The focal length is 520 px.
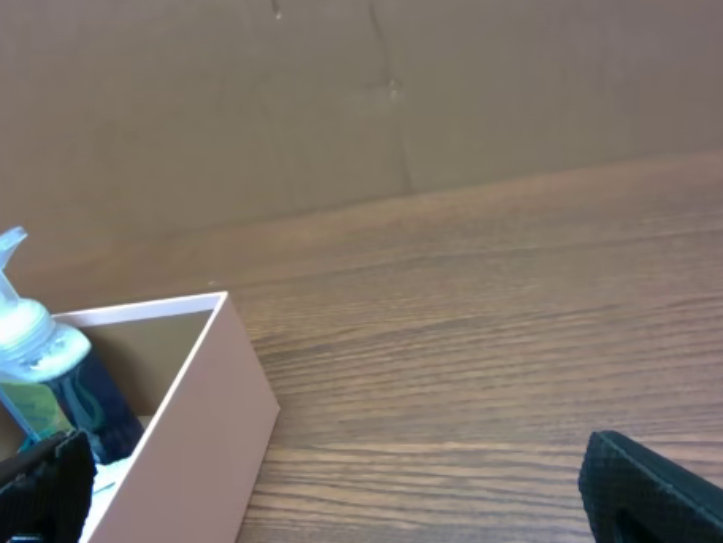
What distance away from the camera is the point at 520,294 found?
41.9 cm

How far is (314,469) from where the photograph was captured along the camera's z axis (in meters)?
0.320

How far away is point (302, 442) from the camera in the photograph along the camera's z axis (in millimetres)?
339

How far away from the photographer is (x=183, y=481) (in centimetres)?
23.7

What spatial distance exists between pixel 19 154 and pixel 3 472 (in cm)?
76.4

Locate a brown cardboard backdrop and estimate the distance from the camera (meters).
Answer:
(382, 84), 0.576 meters

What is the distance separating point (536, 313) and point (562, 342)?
0.036 meters

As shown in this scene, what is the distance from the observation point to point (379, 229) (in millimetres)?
580

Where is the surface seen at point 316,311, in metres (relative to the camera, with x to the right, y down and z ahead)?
(-0.042, 0.037, 0.468)

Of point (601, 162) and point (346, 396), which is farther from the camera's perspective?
point (601, 162)

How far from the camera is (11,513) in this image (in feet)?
0.230

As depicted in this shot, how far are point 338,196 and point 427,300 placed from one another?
26.0 cm

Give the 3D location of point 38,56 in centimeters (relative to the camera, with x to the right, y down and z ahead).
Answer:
(-39.4, -26.2, 60.0)

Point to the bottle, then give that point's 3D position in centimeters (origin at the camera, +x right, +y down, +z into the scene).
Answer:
[35,362], at (-19.5, 5.5, 29.5)

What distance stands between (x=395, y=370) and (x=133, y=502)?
21.2 cm

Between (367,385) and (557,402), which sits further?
(367,385)

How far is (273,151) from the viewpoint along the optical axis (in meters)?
0.633

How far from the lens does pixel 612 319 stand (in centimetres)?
37.2

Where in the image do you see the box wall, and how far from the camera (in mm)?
(210, 418), 269 mm

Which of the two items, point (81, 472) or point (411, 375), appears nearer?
point (81, 472)
